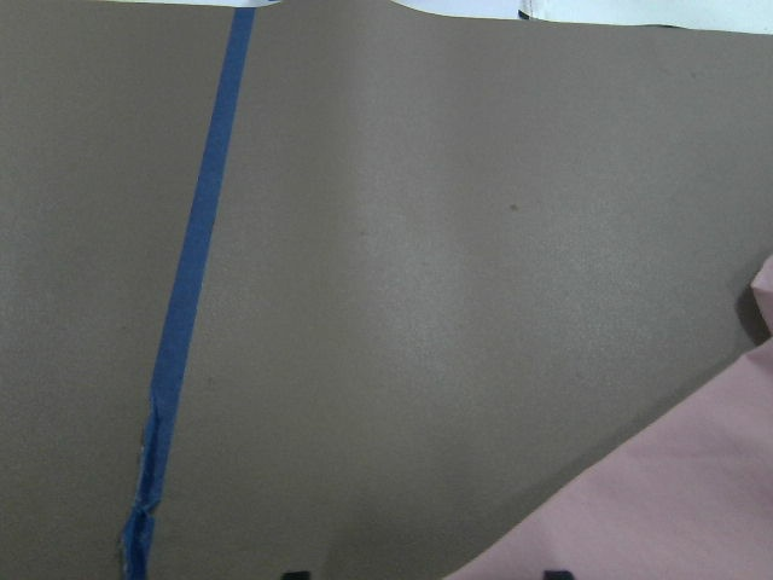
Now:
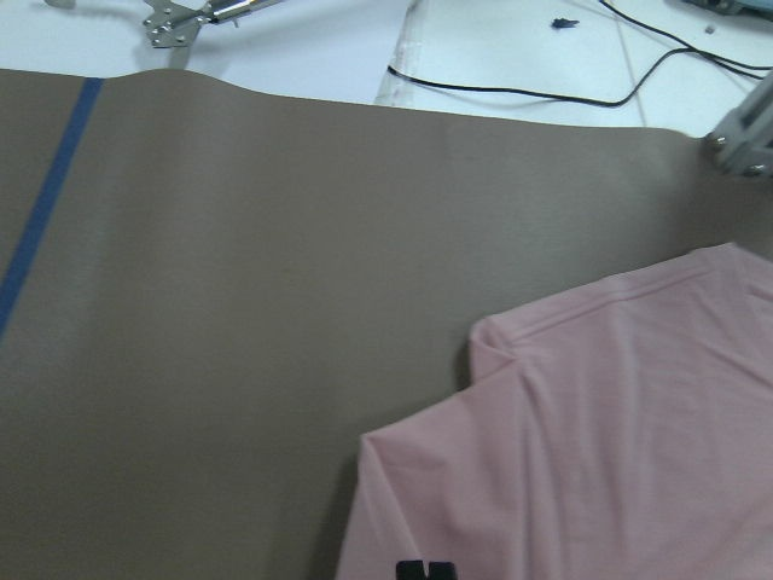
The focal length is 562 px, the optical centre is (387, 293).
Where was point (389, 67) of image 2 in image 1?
[518, 8]
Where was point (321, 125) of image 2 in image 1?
[511, 45]
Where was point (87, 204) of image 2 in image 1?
[264, 144]
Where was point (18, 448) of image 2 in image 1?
[238, 431]
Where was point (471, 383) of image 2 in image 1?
[769, 335]
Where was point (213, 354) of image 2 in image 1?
[447, 309]
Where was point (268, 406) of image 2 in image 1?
[528, 369]
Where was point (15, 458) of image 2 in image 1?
[236, 443]
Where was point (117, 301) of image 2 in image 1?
[321, 251]
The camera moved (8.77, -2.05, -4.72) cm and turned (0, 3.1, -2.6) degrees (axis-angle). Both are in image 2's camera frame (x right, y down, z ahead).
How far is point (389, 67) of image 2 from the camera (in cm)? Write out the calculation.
In image 1: (518, 8)
Lens distortion: small
With the camera's turn undone = (518, 8) rotated by (0, -3.1, 2.6) degrees = (499, 17)
Parallax in x = 499 - 389 = 110 px
Pixels from centre = 499 - 387 = 112 px
Depth = (focal length * move right - pixels from centre * move ahead) / parallax = (562 * 8.77 - 112 * (-4.72)) / 110 = (4928.74 - (-528.64)) / 110 = 5457.38 / 110 = 49.6 cm
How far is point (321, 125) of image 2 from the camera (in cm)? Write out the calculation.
In image 1: (511, 45)
Lens distortion: small
With the camera's turn undone = (511, 45) rotated by (0, -3.1, 2.6) degrees = (490, 53)
Parallax in x = 490 - 321 = 169 px
Pixels from centre = 490 - 387 = 103 px
Depth = (focal length * move right - pixels from centre * move ahead) / parallax = (562 * 8.77 - 103 * (-4.72)) / 169 = (4928.74 - (-486.16)) / 169 = 5414.9 / 169 = 32.0 cm
